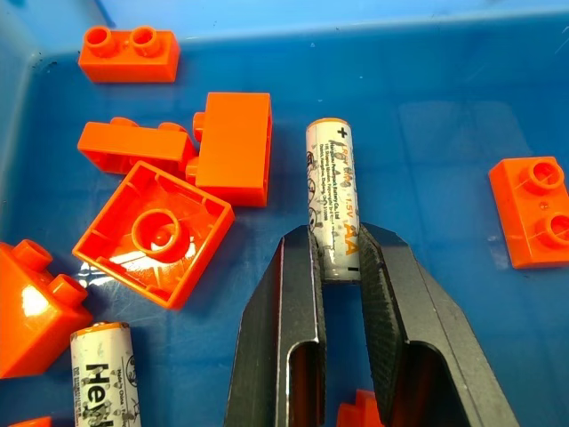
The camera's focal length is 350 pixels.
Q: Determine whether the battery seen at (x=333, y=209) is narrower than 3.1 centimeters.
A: yes
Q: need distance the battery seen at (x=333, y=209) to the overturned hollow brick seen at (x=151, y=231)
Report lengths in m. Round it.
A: 0.05 meters
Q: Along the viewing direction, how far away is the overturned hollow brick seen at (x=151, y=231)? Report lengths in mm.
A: 105 millimeters
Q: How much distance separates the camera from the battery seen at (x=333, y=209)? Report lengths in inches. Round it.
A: 4 inches
